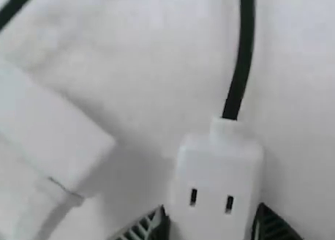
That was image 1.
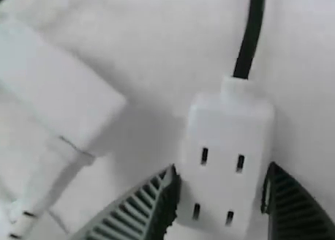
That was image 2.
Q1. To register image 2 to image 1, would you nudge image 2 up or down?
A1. down

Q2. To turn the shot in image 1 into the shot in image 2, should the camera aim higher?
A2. no

